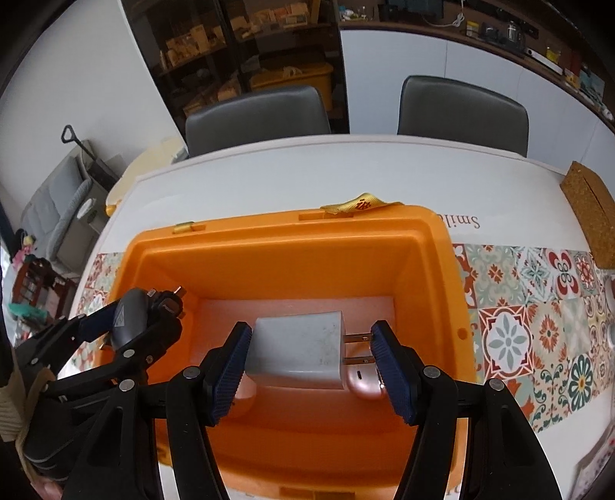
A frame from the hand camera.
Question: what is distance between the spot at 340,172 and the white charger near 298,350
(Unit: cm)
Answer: Roughly 37.6 cm.

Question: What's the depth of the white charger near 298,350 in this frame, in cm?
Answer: I'd estimate 10.2 cm.

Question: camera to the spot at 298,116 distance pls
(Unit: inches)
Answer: Roughly 18.2 in from the viewpoint.

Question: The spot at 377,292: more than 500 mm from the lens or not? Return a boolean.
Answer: False

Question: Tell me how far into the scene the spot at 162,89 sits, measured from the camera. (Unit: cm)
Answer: Somewhere near 72.2 cm.

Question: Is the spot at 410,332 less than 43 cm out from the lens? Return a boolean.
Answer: True

